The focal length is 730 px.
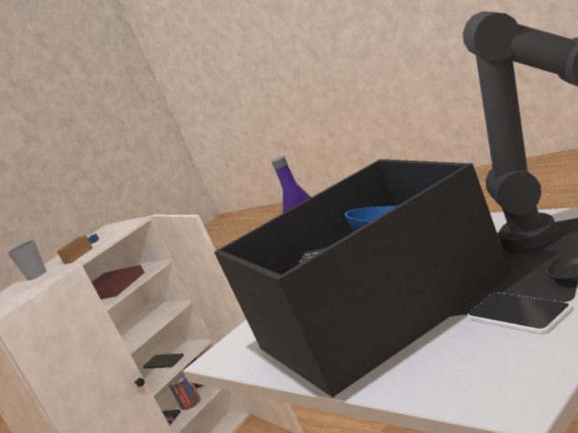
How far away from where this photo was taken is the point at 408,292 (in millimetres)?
1196

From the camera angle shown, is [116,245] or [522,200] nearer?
[522,200]

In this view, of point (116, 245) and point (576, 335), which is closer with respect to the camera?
point (576, 335)

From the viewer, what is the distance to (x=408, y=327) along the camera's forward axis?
120.3 cm

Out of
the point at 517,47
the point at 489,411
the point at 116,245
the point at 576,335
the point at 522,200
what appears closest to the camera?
the point at 489,411

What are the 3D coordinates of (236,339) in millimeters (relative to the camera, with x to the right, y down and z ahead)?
(-110, 257, 1515)

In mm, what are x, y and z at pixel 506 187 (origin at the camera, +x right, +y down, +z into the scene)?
(393, -53, 1301)

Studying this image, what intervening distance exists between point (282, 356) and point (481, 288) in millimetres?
375

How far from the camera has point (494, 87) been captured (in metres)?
1.264

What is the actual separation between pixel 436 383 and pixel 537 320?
0.186m

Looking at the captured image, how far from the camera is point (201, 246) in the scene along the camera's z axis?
2.165 meters

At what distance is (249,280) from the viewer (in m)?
1.243

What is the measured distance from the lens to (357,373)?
116.9cm

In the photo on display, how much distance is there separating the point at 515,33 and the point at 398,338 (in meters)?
0.552

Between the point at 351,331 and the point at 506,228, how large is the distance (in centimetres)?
42.4

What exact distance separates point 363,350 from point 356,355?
0.015 metres

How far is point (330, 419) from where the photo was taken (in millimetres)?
2337

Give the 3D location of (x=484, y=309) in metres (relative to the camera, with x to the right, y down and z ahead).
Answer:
(0.324, 0.155, 1.194)

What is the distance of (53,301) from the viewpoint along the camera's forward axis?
6.716 ft

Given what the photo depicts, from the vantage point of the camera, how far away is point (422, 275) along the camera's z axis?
3.950 feet

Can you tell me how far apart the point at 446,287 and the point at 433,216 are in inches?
4.94

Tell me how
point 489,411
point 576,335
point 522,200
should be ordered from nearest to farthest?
point 489,411 < point 576,335 < point 522,200
